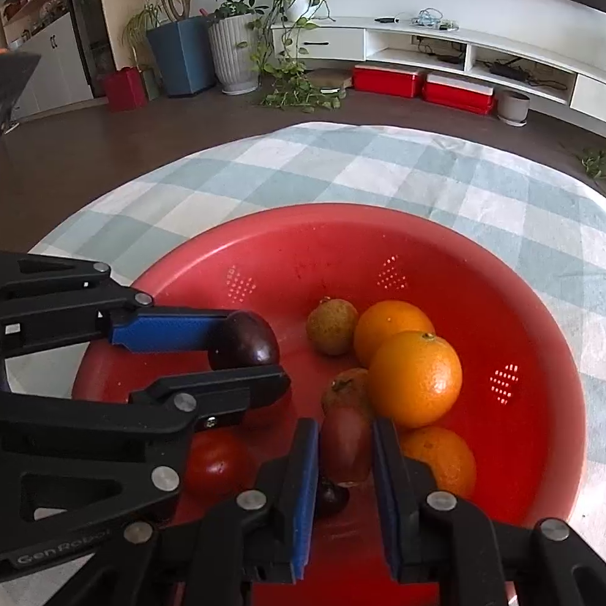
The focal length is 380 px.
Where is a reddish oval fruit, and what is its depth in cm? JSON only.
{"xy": [346, 428], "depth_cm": 11.7}
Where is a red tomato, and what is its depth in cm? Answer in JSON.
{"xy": [220, 466], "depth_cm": 13.7}
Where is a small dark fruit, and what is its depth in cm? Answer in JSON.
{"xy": [241, 339], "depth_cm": 14.0}
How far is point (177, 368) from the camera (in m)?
0.17
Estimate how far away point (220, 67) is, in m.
1.68
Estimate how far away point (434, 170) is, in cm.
31.5
